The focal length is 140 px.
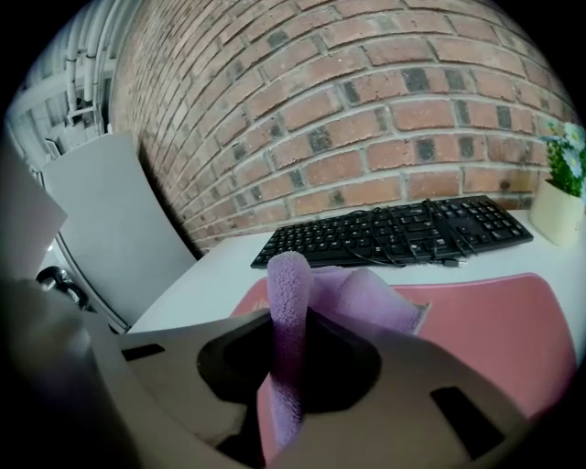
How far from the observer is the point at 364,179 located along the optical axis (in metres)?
0.225

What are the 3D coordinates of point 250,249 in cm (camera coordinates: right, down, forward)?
(-10.8, 2.8, 33.7)

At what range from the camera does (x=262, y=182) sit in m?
0.315

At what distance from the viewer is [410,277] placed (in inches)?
4.72

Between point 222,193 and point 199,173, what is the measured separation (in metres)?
0.122

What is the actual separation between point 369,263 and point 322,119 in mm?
241

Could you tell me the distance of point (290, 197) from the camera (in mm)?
310

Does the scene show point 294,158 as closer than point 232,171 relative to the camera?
Yes

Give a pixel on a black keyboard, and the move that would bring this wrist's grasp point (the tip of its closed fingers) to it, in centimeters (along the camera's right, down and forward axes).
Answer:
(403, 233), offset (14.6, -6.0, 4.2)

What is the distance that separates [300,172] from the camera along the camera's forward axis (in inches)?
10.48

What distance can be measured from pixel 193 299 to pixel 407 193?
46.5cm

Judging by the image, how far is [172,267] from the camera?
1.802ft

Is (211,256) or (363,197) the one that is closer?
(363,197)

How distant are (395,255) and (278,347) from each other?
0.146 meters

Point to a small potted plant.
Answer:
(564, 197)

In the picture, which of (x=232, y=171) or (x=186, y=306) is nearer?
(x=186, y=306)

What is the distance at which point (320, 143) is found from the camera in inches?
8.61

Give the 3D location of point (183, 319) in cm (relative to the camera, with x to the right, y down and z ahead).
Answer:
(-20.3, 14.9, 19.4)

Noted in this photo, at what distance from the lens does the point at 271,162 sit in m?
0.277

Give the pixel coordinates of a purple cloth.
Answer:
(367, 293)
